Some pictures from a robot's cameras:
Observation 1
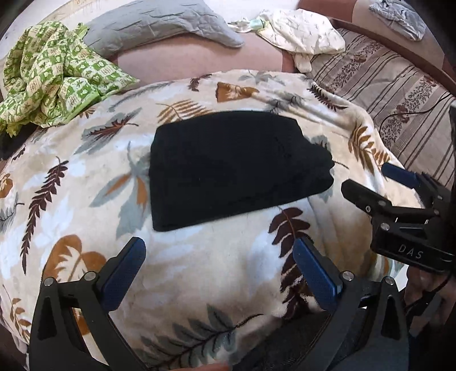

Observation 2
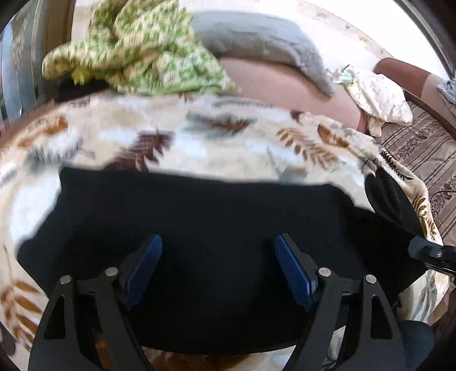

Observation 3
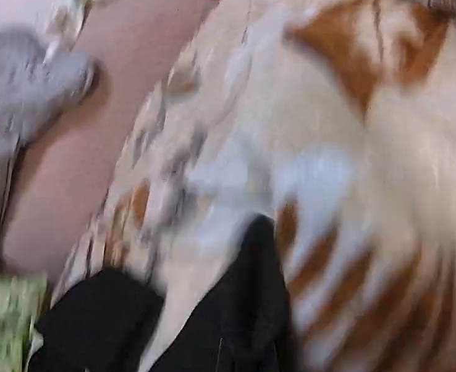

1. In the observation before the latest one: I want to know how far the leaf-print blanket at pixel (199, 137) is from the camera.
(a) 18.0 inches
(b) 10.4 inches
b
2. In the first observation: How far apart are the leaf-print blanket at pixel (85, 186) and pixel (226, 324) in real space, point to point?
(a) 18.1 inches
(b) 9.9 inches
b
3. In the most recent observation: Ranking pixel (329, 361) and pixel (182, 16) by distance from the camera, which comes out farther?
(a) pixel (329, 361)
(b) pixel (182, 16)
b
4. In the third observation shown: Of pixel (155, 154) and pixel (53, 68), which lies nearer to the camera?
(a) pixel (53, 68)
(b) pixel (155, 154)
b
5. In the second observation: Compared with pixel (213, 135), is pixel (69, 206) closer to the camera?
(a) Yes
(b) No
a
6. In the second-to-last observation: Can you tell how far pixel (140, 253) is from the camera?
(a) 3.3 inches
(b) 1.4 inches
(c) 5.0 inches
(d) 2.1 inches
a
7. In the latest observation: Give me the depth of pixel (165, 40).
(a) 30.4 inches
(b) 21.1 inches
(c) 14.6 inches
b
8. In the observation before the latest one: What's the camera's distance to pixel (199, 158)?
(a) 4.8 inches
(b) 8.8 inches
b
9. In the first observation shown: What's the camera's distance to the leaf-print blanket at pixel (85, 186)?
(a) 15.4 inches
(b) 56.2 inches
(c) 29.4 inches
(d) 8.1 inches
d
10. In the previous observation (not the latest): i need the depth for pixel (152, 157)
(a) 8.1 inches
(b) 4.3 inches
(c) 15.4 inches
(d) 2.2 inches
a
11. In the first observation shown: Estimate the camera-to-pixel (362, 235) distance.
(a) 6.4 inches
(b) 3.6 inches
a
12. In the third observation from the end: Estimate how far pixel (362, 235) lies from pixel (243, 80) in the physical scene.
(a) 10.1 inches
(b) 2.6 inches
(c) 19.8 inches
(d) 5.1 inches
c
